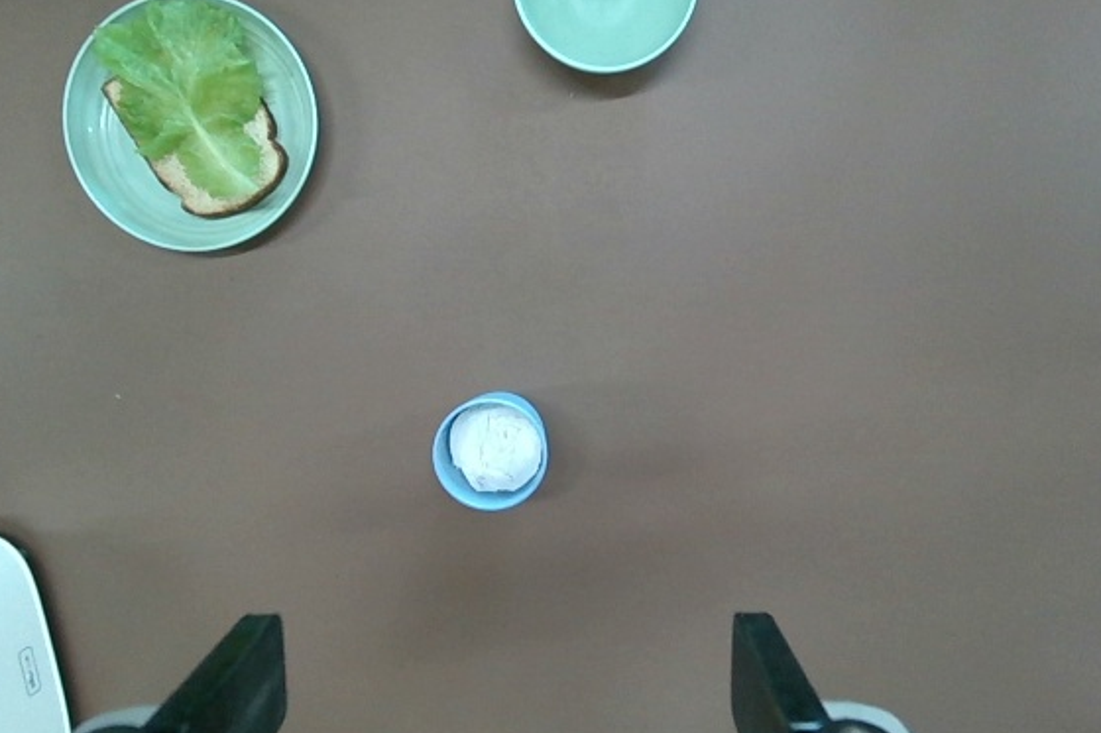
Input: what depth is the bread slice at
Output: Roughly 59.3cm.
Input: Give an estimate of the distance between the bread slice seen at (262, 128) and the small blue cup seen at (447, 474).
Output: Roughly 30.7cm.
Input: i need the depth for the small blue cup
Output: Roughly 53.8cm.
